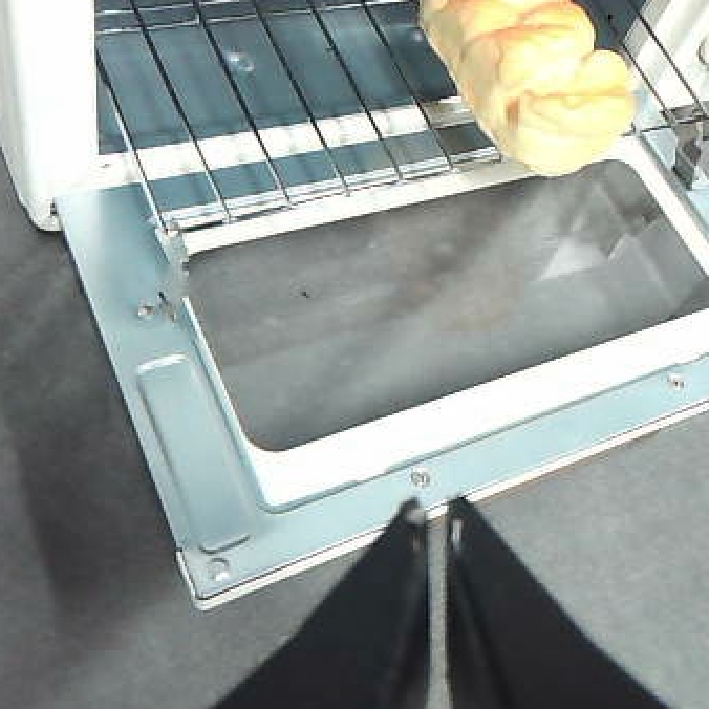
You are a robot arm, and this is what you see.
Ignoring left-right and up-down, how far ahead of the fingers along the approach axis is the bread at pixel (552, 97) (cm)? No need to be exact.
About 24 centimeters along the axis.
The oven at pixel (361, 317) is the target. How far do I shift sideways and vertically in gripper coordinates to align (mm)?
It's 34 millimeters to the left and 80 millimeters down.
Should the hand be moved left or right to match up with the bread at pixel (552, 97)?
Should be right.
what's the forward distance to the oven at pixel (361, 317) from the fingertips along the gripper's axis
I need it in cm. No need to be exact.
Still 27 centimeters.
